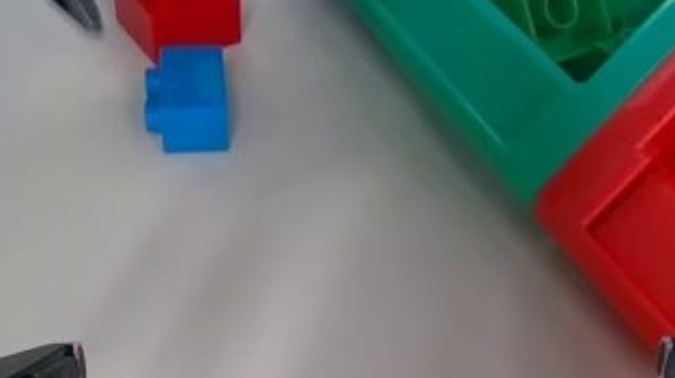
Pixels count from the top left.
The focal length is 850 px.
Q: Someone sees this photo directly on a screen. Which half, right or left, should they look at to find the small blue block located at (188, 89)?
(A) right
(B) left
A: B
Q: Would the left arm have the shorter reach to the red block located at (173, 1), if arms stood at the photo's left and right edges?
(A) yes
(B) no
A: A
